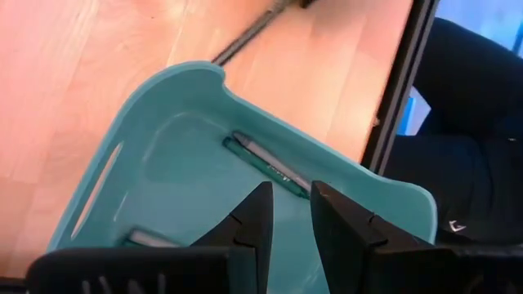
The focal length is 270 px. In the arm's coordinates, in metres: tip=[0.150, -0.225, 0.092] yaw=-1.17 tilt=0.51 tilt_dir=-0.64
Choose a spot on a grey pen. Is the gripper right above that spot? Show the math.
Grey pen: at (243, 139)
Where the gripper would land: (220, 163)
Offset right in the picture ≈ 0.017 m
Offset up in the picture ≈ 0.018 m
Picture right, in the arm's axes = (cos(yaw), sin(yaw)) = (cos(-1.17), sin(-1.17)) = (0.390, -0.921)
Picture up, in the arm's axes = (-sin(yaw), cos(yaw)) = (0.921, 0.390)
Move = offset right * picture right + offset up * picture up = 0.017 * (0.390, -0.921) + 0.018 * (0.921, 0.390) = (0.023, -0.009) m
Goal = tip + move = (0.150, -0.225) + (0.023, -0.009) = (0.173, -0.234) m
Distance to move = sqrt(0.023^2 + (-0.009)^2) = 0.025 m
Lined up (within 0.02 m)? 0.025 >= 0.02, so no
